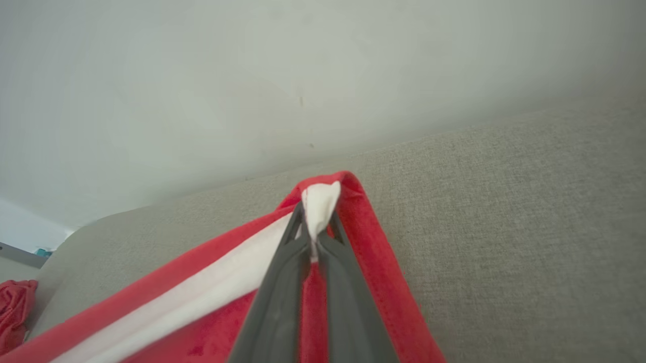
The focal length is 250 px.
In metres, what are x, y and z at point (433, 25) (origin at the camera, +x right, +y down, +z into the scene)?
(0.122, -0.167, 0.264)

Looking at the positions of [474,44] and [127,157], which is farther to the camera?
[127,157]

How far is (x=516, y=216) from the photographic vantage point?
0.16 metres

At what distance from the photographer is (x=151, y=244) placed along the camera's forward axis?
29.8 cm

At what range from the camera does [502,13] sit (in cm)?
24.8

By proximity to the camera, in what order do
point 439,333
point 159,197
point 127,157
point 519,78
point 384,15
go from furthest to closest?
point 159,197 → point 127,157 → point 519,78 → point 384,15 → point 439,333

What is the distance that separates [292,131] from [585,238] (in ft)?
1.12

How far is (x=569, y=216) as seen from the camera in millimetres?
150

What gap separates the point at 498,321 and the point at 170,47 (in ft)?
1.36

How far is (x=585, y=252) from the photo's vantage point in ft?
0.44

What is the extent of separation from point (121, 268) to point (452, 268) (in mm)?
347

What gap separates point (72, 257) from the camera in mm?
359

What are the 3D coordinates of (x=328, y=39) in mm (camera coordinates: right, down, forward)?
(8, -163, 285)

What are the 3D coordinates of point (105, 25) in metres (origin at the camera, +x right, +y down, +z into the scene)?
(-0.266, -0.191, 0.292)

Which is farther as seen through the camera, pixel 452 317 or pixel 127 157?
pixel 127 157

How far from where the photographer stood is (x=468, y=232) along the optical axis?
16.7 cm

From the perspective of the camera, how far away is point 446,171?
0.686ft

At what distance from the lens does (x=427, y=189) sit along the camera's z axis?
0.667ft

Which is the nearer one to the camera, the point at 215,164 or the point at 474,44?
the point at 474,44

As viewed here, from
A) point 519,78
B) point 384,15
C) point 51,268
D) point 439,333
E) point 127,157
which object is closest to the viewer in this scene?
point 439,333

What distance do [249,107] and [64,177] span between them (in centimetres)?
54.7

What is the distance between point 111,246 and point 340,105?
372 millimetres

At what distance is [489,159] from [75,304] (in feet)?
1.50
